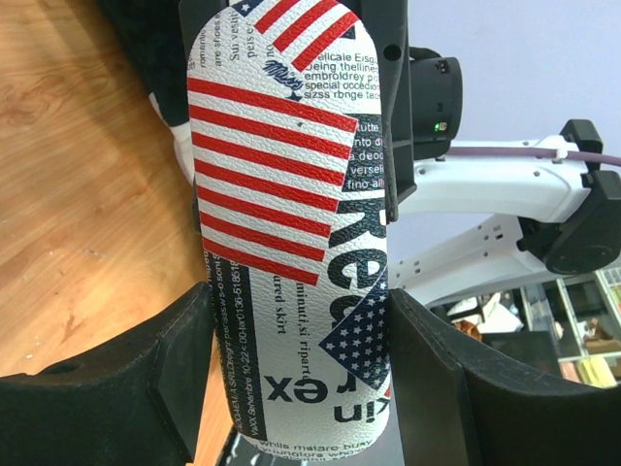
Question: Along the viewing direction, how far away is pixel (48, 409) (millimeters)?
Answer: About 47mm.

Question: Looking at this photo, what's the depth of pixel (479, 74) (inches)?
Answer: About 26.5in.

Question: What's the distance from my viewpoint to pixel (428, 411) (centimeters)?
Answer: About 9.0cm.

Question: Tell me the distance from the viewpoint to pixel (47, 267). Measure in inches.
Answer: About 13.1in.

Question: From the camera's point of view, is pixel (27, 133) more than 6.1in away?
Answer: Yes.

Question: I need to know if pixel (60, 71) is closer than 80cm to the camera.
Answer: Yes.

